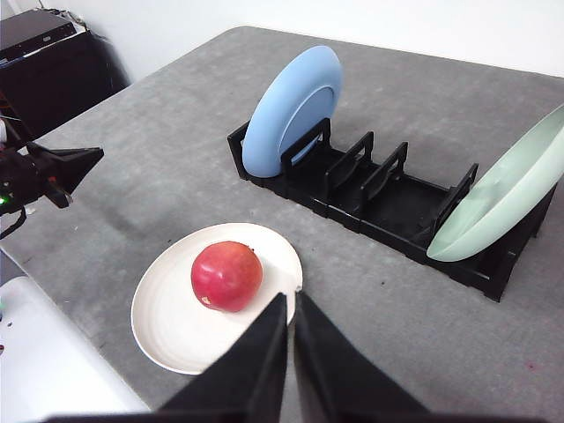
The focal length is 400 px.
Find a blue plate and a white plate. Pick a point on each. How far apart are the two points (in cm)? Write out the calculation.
Blue plate: pixel (302, 96), depth ≈ 48.2 cm
White plate: pixel (182, 335), depth ≈ 44.9 cm
Gap in the image plane ≈ 30.9 cm
Depth gap = 48.2 - 44.9 = 3.3 cm
Straight-line distance = √(gap in the image plane² + depth gap²) = √(30.9² + 3.3²) = 31.1 cm
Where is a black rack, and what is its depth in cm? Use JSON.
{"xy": [398, 209], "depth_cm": 52.8}
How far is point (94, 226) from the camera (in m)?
0.611
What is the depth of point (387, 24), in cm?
84.1
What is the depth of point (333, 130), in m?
0.690
